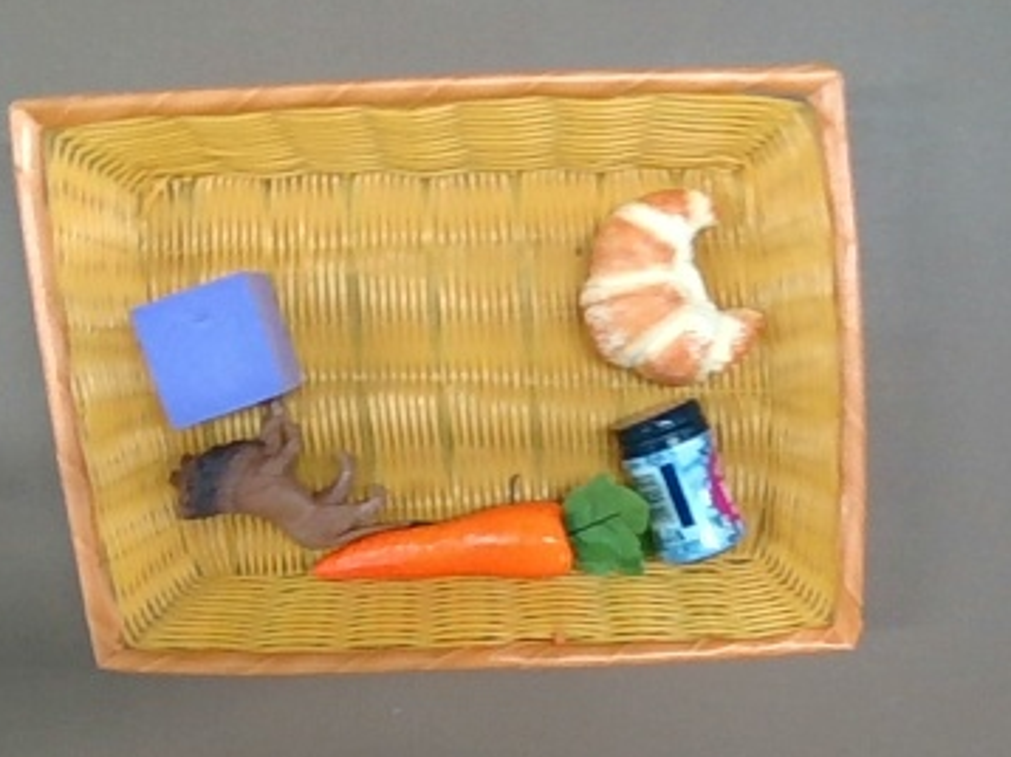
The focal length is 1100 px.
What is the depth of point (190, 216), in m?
0.564
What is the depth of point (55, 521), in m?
0.601
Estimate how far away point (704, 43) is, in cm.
56.4
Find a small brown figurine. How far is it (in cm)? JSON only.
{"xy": [238, 478], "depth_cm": 56.4}
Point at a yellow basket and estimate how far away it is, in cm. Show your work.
Pixel: (419, 216)
Edges: (49, 392), (859, 355)
Apparent size = sqrt((859 - 49)**2 + (392 - 355)**2) = 811 px
Real size ~ 39.1 cm
Depth = focal length * real size / apparent size = 1100 * 39.1 / 811 = 53.0 cm
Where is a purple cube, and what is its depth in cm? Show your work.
Pixel: (218, 351)
Edges: (149, 371), (283, 325)
Apparent size = sqrt((283 - 149)**2 + (371 - 325)**2) = 142 px
Real size ~ 6.7 cm
Depth = focal length * real size / apparent size = 1100 * 6.7 / 142 = 51.9 cm
